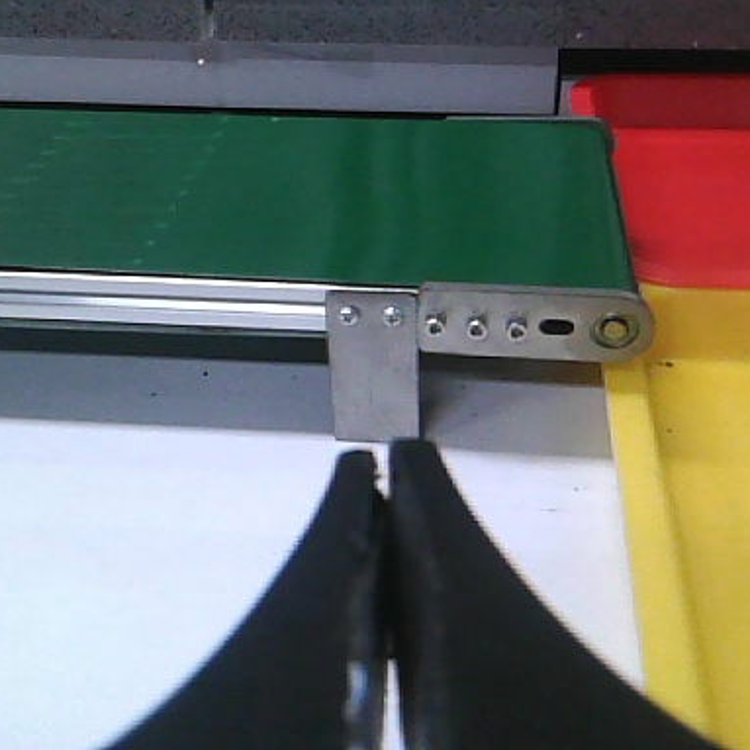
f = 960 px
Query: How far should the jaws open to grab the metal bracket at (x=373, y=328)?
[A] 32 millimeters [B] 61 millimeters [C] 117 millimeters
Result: A
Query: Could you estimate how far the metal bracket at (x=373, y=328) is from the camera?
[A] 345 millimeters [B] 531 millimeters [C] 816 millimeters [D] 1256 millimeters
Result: A
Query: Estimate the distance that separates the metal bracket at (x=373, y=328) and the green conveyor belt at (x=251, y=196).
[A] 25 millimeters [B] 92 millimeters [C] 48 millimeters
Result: B
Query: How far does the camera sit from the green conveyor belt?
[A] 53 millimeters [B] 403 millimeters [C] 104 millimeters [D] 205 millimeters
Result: B
